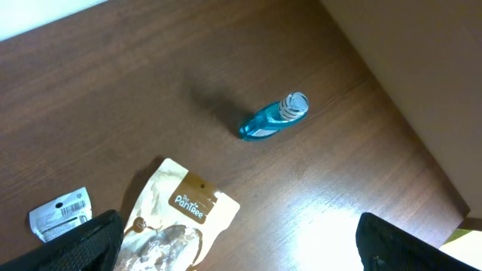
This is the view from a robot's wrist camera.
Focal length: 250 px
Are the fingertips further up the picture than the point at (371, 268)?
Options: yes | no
yes
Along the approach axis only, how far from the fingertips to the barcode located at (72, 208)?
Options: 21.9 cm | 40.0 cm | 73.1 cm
21.9 cm
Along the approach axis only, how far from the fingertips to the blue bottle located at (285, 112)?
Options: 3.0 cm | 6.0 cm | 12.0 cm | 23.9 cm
23.9 cm
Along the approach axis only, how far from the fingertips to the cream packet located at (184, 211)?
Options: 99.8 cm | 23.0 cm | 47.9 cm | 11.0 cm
23.0 cm
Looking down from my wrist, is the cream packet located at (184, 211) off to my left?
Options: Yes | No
Yes
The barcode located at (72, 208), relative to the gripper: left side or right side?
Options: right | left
left
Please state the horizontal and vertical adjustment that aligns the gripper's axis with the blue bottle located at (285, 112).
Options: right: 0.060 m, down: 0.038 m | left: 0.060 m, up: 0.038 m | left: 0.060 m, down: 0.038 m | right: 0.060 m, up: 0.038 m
right: 0.060 m, down: 0.038 m
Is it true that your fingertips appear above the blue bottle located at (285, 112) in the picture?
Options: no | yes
no
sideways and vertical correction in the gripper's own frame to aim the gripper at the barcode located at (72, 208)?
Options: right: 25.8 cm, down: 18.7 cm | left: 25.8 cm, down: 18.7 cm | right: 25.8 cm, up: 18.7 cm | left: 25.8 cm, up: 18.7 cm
left: 25.8 cm, down: 18.7 cm
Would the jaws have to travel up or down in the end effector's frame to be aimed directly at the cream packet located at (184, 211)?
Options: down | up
down
